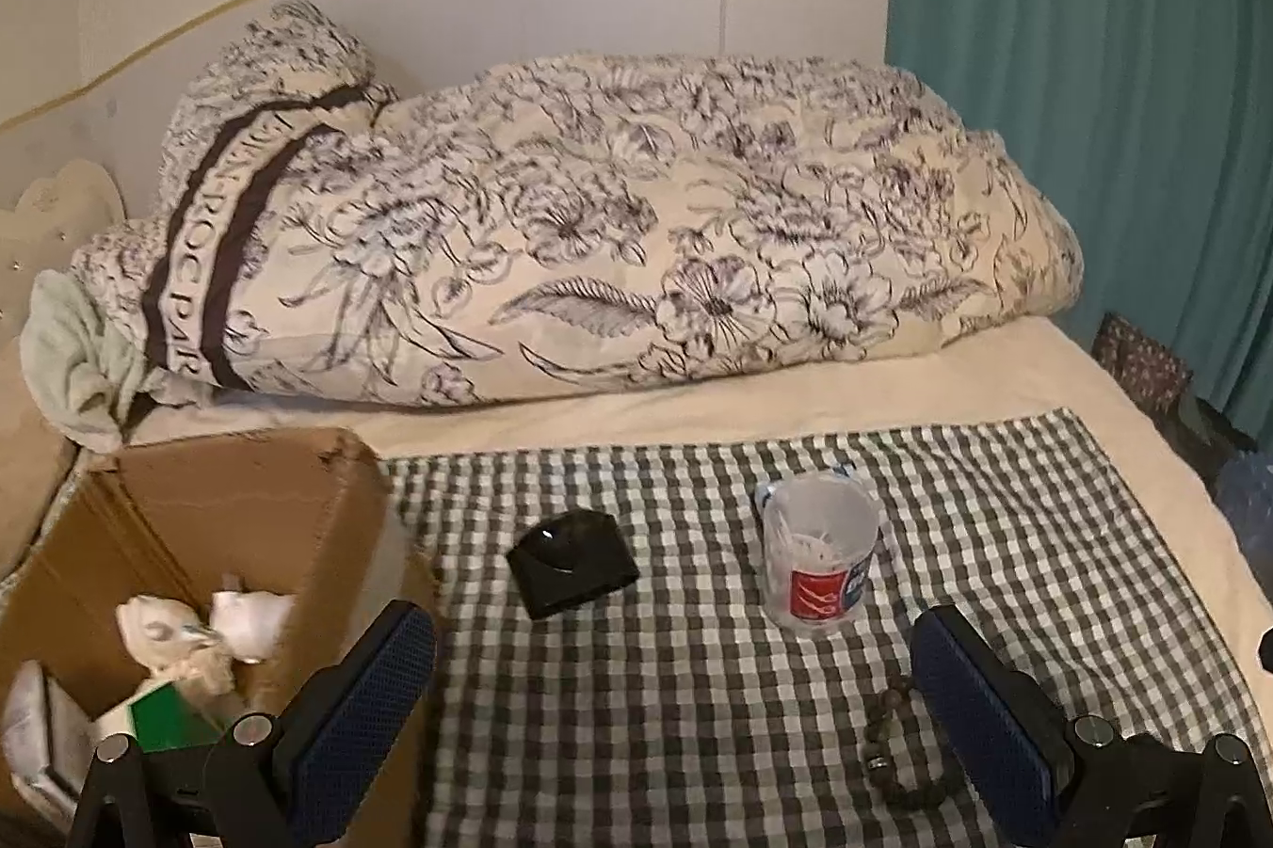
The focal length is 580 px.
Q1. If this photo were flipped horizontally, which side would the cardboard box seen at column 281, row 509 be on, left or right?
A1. right

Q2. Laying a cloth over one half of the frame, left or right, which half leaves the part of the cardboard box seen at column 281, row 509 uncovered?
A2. right

